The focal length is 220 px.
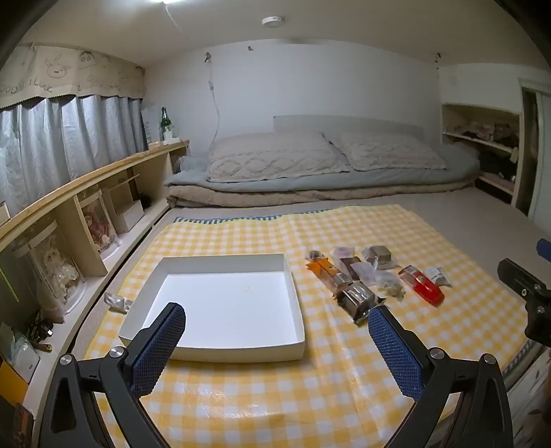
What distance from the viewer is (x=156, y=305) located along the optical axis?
47.1 centimetres

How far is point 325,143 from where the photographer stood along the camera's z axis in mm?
1330

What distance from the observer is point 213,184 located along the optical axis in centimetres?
110.5

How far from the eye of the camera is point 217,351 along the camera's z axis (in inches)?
12.50

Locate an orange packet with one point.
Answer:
(322,270)

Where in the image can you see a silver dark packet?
(357,300)

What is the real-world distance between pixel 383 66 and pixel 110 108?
191.6 cm

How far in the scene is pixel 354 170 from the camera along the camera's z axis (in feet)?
3.904

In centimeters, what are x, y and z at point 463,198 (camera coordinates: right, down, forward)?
(117.1, -18.7, 104.3)

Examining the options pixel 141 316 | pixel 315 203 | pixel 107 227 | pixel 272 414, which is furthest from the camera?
pixel 315 203

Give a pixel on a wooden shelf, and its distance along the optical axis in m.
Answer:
[82, 237], 0.503 m

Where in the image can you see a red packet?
(423,286)

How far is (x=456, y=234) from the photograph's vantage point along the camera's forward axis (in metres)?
0.698

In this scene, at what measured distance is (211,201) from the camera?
111.1cm

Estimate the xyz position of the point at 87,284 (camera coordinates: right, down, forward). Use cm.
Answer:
(-60.2, 17.9, 51.5)

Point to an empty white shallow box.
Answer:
(290, 286)

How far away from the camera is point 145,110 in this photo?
131.3 centimetres

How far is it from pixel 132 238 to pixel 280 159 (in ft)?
2.743

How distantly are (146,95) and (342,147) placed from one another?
1.469m

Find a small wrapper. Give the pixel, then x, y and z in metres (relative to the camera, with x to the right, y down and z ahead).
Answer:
(116, 301), at (-0.388, 0.181, 0.426)

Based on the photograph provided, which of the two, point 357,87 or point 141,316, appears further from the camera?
point 357,87

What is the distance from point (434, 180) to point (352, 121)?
2.364 feet

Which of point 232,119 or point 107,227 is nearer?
point 107,227
